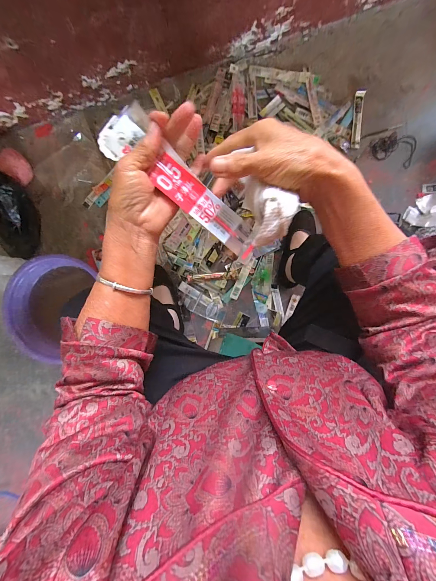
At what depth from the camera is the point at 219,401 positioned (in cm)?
23.5

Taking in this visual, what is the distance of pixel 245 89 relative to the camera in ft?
2.320

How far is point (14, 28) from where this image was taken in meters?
0.497

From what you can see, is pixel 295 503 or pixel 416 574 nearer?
pixel 416 574

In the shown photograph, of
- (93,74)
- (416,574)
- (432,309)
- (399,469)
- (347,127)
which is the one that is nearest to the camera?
(416,574)

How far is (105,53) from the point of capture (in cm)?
58.9

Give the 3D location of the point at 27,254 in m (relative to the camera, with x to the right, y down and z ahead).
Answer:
(-0.600, -0.114, 0.754)

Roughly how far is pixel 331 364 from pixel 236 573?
18.7 centimetres

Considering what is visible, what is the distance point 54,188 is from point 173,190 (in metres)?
0.686

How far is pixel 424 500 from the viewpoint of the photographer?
0.411ft

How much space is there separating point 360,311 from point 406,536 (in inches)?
8.63

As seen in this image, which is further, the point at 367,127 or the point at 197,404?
the point at 367,127

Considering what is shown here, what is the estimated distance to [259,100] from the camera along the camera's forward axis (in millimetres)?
704

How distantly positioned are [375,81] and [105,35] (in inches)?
29.54

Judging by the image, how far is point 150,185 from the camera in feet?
0.821

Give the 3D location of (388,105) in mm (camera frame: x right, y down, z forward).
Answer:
(513, -555, 717)

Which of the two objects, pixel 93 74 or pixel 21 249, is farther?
pixel 21 249

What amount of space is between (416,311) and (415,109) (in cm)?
82.3

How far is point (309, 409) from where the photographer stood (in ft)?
0.663

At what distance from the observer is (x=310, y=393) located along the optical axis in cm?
21.6

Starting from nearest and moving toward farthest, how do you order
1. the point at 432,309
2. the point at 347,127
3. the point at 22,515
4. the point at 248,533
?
1. the point at 248,533
2. the point at 22,515
3. the point at 432,309
4. the point at 347,127

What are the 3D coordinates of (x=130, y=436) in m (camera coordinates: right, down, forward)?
(-0.081, 0.135, 0.221)
